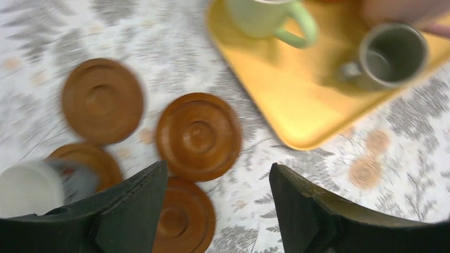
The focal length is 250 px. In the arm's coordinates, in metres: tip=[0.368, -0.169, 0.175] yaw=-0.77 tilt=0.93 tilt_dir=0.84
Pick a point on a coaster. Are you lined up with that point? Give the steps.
Coaster: at (198, 127)
Spot straight below the gripper: (228, 162)
Error right in the picture ≈ -0.037 m
Error up in the picture ≈ 0.042 m
Picture right, in the arm's axes = (cos(yaw), sin(yaw)) = (cos(-0.77), sin(-0.77)) = (0.718, -0.696)
Picture up, in the arm's axes = (-sin(yaw), cos(yaw)) = (0.696, 0.718)
Move = error right × picture right + error up × picture up = -0.037 × (0.718, -0.696) + 0.042 × (0.696, 0.718) = (0.003, 0.056) m
Target = tip + move = (0.368, -0.169) + (0.003, 0.056) = (0.371, -0.113) m
Length of the move = √(0.003² + 0.056²) = 0.056 m
Lined up (within 0.02 m)? 0.056 ≥ 0.02, so no
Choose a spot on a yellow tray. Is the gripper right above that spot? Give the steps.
Yellow tray: at (309, 105)
Spot straight below the gripper: (228, 162)
Error right in the picture ≈ 0.101 m
Error up in the picture ≈ 0.069 m
Picture right, in the arm's axes = (cos(yaw), sin(yaw)) = (cos(-0.77), sin(-0.77)) = (0.718, -0.696)
Picture up, in the arm's axes = (-sin(yaw), cos(yaw)) = (0.696, 0.718)
Move = error right × picture right + error up × picture up = 0.101 × (0.718, -0.696) + 0.069 × (0.696, 0.718) = (0.121, -0.021) m
Target = tip + move = (0.368, -0.169) + (0.121, -0.021) = (0.489, -0.190) m
Length of the move = √(0.121² + (-0.021)²) = 0.123 m
Lined up (within 0.02 m)? 0.123 ≥ 0.02, so no
